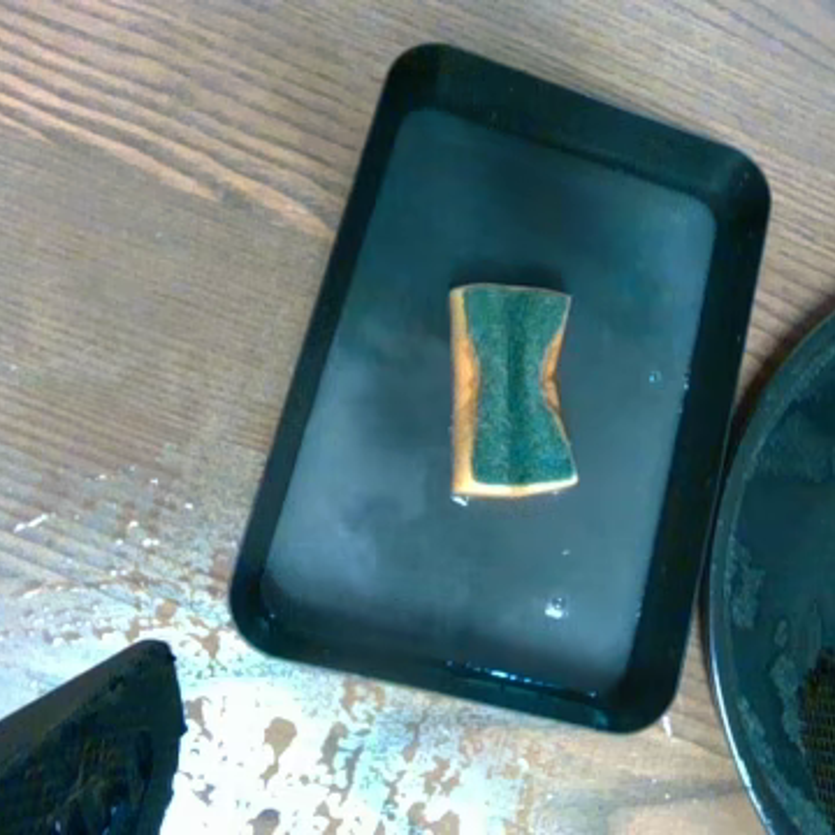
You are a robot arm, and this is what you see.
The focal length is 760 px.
**Question:** Suppose you drive the end effector forward by 10 cm. Would you still come up short of the tray located at (511, 604)? True or false?
**Answer:** True.

**Question:** Could you estimate how far the sponge is from the camera, in centimeters? A rough figure will do.
**Answer:** 32

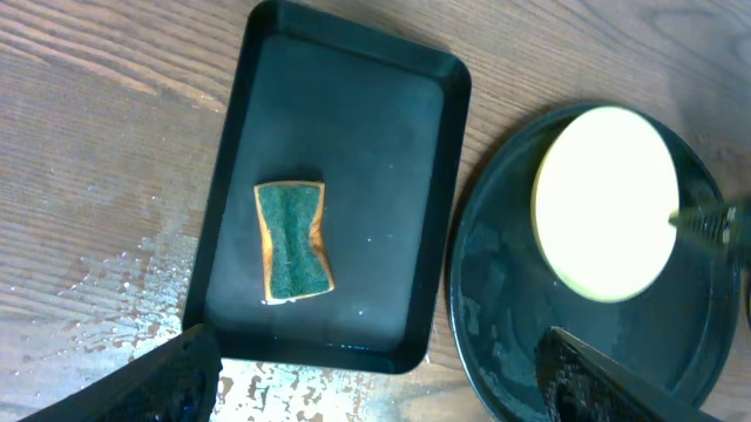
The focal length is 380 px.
**Question:** Suppose you drive the end effector forward by 24 cm. Would you still come up short of the sponge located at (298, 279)? True or false?
**Answer:** False.

**Question:** Could you estimate how far the tray located at (350, 100) is from the camera, in centimeters? A rough figure will do.
**Answer:** 34

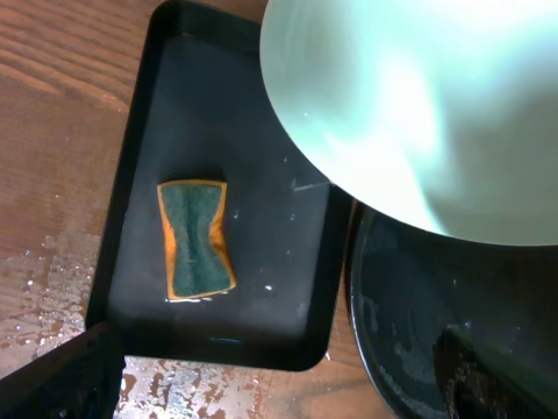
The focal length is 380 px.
**Question:** Suppose you drive the end effector forward by 27 cm. Would you still come up short of the sponge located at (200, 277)? True or false?
**Answer:** False.

**Question:** Could you estimate how far the tray located at (205, 133) is from the camera, in centimeters? A rough figure will do.
**Answer:** 33

